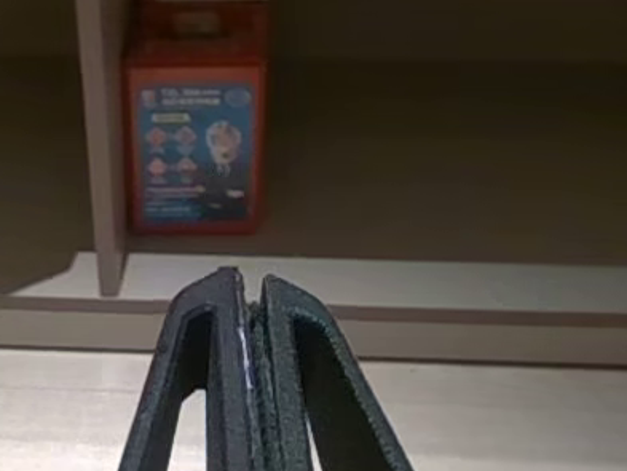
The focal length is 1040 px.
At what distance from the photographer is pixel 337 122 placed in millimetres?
1296

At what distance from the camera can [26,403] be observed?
3.281 feet

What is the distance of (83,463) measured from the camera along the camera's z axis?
0.945 metres

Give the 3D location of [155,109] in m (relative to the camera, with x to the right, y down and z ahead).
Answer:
(-0.157, -0.124, 1.029)

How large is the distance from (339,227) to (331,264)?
0.062m

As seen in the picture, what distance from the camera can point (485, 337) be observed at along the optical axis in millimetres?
1074

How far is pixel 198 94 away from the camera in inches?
40.33

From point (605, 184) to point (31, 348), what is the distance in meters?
0.660

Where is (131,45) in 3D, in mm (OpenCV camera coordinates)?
(-181, -187, 1034)

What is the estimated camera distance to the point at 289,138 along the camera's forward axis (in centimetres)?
126.1

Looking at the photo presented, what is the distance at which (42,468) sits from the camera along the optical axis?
3.072 ft

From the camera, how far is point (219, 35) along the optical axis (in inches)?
41.68

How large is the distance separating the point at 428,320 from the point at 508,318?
0.252 feet

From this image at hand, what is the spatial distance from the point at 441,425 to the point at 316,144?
39.1cm

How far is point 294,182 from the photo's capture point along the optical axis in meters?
1.195

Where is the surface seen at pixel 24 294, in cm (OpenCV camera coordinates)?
(-29.0, 5.7, 102.0)
